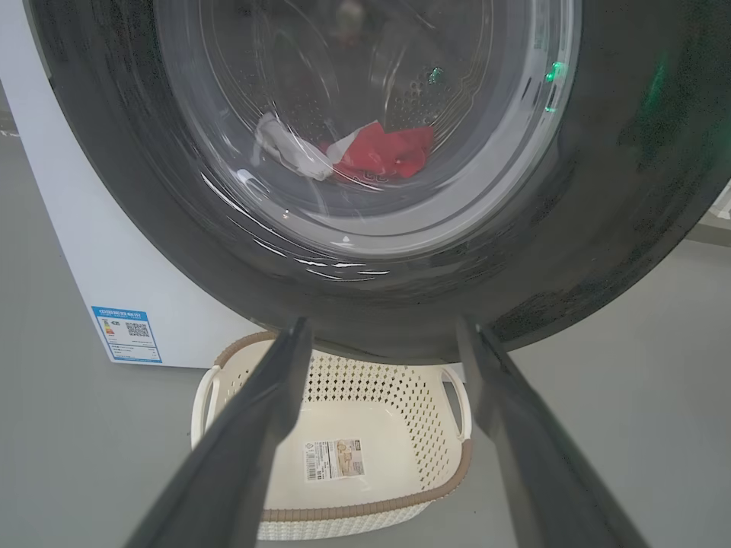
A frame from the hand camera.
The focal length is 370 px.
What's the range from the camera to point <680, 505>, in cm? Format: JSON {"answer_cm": 51.8}
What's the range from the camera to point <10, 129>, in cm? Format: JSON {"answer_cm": 84.6}
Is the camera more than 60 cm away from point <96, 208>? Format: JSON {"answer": false}
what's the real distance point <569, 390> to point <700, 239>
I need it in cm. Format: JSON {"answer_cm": 116.7}
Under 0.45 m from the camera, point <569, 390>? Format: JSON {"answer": false}
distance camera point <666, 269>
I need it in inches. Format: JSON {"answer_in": 44.3}
